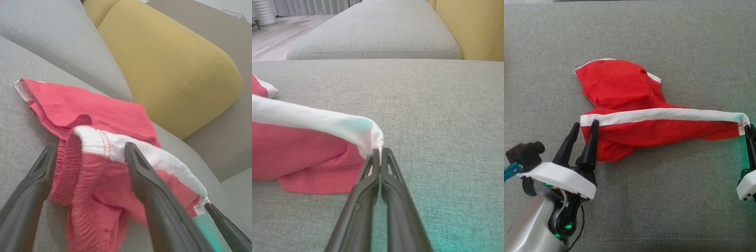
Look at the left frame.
Measured in 3D, the distance from point (171, 20) to the yellow back cushion seen at (174, 66) is 14.0 in.
The depth of point (184, 108) is 28.8 in.
Of point (199, 116) and point (171, 20), the one farther from the camera is point (171, 20).
Looking through the camera, the yellow back cushion seen at (174, 66) is about 28.7 in away.
